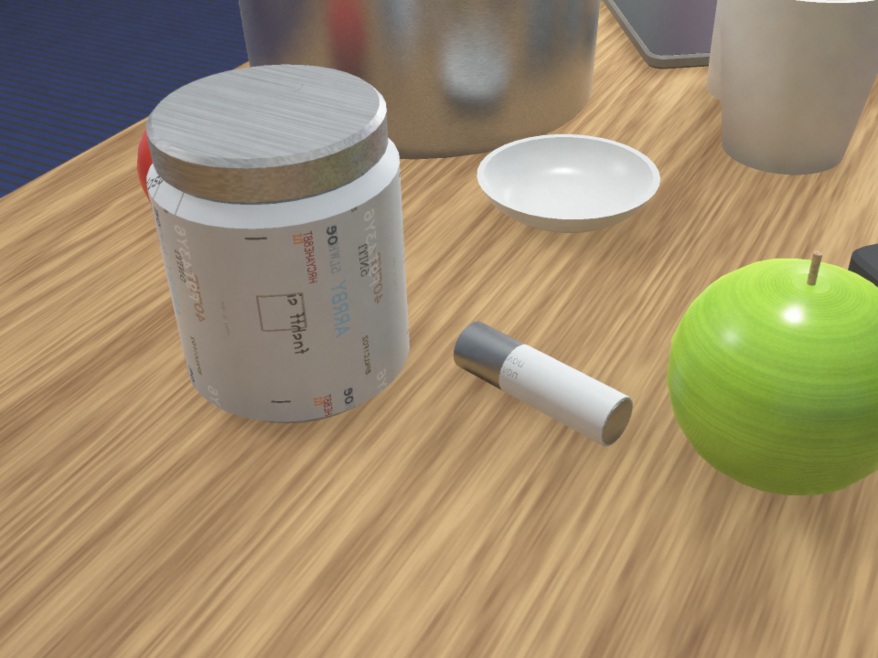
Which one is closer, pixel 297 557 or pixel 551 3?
pixel 297 557

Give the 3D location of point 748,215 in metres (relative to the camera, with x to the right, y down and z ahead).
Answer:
(0.139, -0.051, 0.457)

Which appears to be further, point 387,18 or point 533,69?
point 533,69

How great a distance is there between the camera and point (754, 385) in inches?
11.03

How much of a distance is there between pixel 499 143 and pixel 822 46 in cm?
15.8

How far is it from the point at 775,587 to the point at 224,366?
183 mm

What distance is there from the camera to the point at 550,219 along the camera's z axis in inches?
16.68

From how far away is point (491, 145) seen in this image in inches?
20.20

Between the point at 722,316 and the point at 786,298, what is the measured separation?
0.018 meters

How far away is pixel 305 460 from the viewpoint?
335 mm

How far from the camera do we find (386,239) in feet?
1.068

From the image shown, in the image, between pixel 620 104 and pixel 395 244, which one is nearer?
pixel 395 244

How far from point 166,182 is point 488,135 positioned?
0.235m

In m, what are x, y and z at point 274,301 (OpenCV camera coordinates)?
(-0.051, -0.009, 0.313)

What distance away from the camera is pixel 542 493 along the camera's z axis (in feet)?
1.051

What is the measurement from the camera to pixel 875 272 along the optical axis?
396 millimetres

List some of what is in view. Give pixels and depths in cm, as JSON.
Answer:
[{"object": "jar", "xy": [282, 238], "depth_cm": 30.0}]

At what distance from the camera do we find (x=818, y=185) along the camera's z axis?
1.567ft
